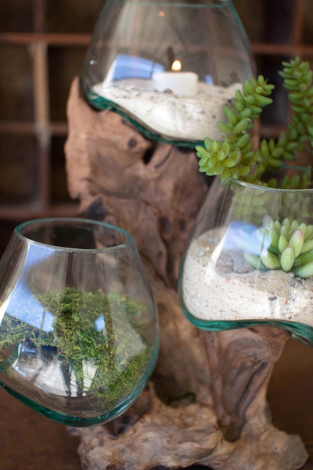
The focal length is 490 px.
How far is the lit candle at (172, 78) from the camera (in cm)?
57.6
